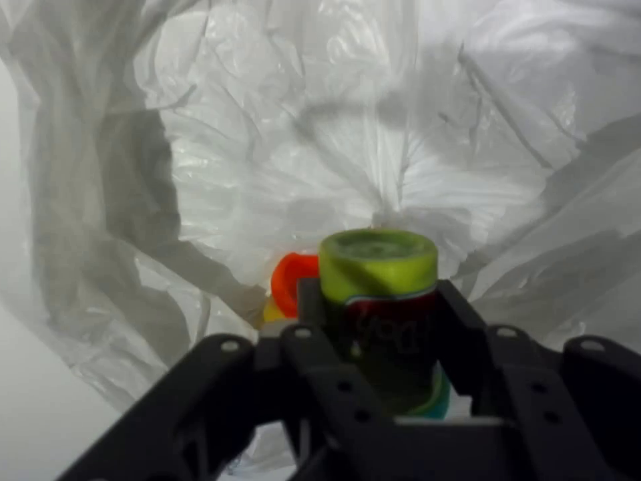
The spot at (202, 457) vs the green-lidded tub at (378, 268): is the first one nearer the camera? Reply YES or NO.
YES
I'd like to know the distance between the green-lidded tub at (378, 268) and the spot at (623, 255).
0.151 m
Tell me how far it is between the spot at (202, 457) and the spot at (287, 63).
0.168 m
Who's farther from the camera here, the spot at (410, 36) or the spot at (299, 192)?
the spot at (299, 192)
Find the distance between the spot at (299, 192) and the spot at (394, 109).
0.059 m
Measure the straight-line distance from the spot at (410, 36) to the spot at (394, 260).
0.111 m
